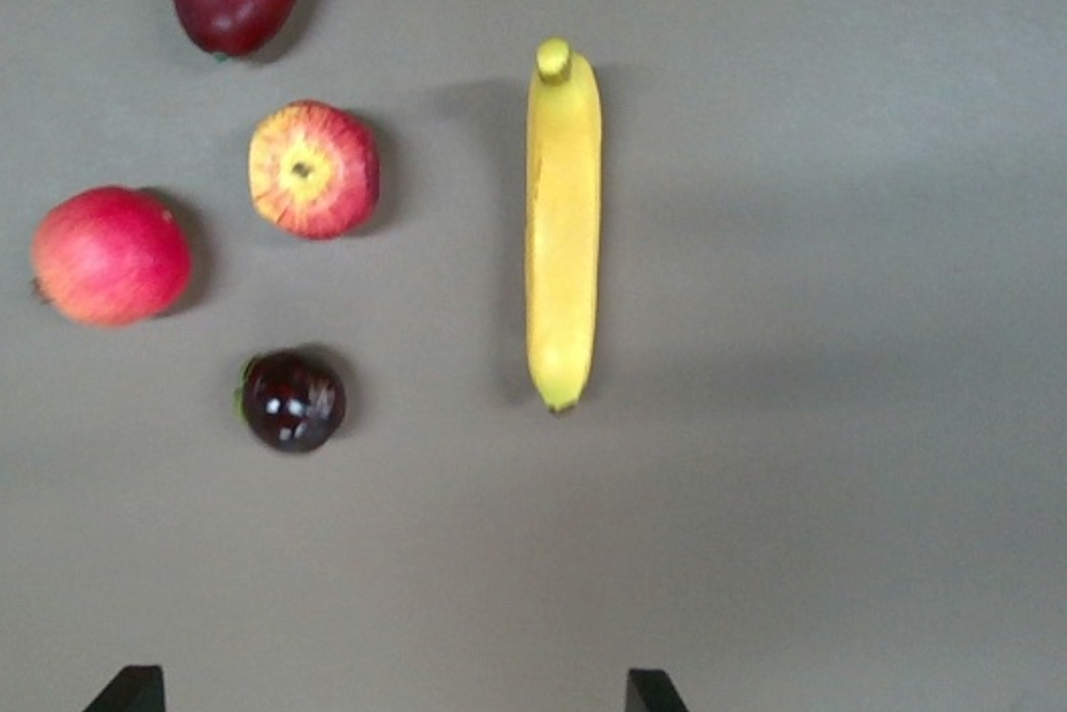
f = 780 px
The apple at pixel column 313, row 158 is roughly 0.06 m across.
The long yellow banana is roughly 0.04 m across.
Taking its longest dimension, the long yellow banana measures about 0.19 m.
